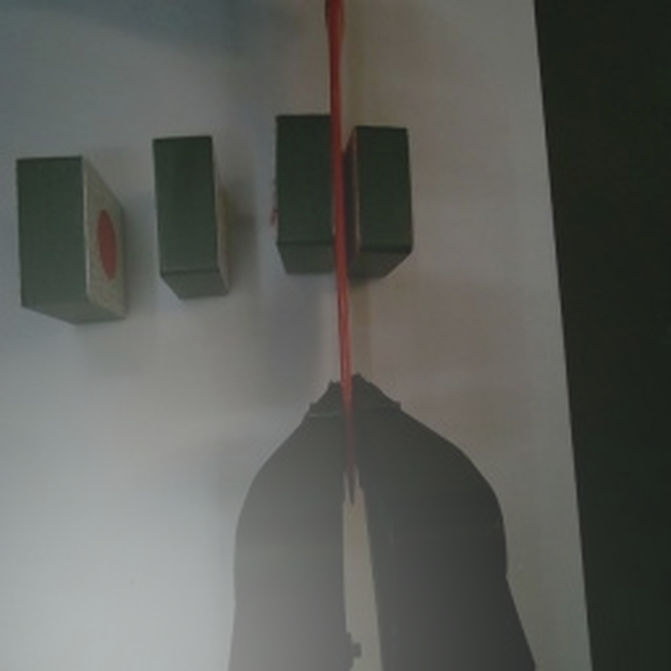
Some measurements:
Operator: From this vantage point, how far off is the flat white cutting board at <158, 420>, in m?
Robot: Approximately 0.144m.
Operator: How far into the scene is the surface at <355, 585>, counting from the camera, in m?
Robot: Approximately 0.151m.
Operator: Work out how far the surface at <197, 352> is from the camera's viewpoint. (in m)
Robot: Approximately 0.146m.
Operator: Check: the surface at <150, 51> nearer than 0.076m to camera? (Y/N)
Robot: N.
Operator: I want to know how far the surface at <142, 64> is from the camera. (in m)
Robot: Approximately 0.148m.
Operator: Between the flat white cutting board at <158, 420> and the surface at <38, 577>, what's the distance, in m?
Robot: Approximately 0.055m.
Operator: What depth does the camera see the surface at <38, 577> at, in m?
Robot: Approximately 0.136m.
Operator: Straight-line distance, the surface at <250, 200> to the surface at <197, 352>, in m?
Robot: Approximately 0.047m.
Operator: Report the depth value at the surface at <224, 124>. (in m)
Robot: Approximately 0.151m.
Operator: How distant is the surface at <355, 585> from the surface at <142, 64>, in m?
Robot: Approximately 0.165m.
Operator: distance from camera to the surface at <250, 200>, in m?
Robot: Approximately 0.151m.
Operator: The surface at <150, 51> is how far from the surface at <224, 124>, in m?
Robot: Approximately 0.033m.
